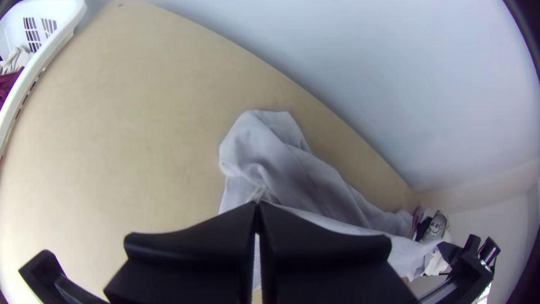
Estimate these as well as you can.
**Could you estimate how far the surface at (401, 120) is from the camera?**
About 42.7 centimeters.

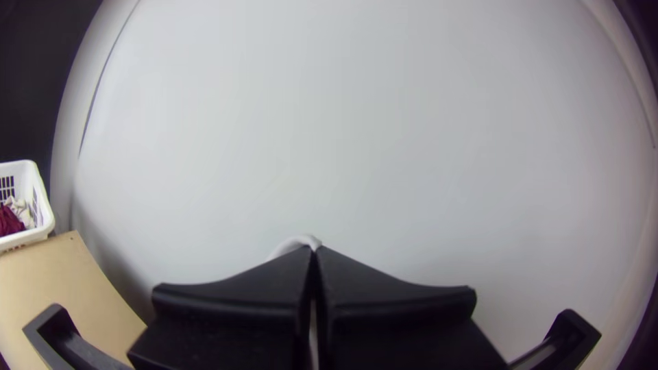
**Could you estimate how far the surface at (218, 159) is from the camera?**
About 35.4 centimeters.

